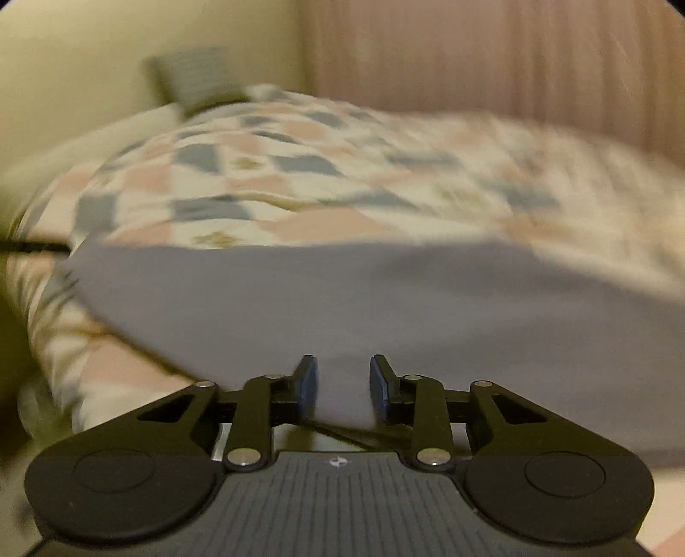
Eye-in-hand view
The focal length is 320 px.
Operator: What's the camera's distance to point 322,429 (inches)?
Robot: 5.6
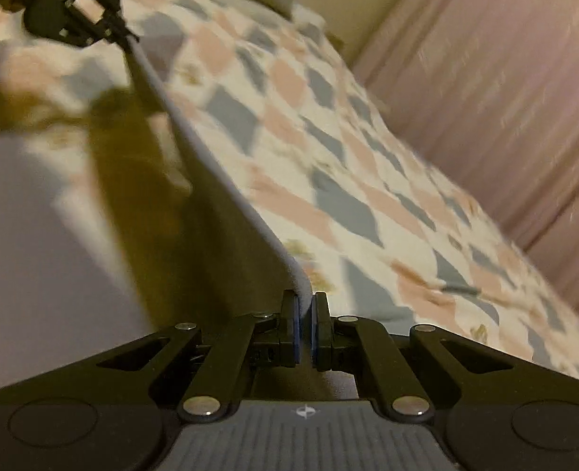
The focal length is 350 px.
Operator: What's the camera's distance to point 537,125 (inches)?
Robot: 54.4
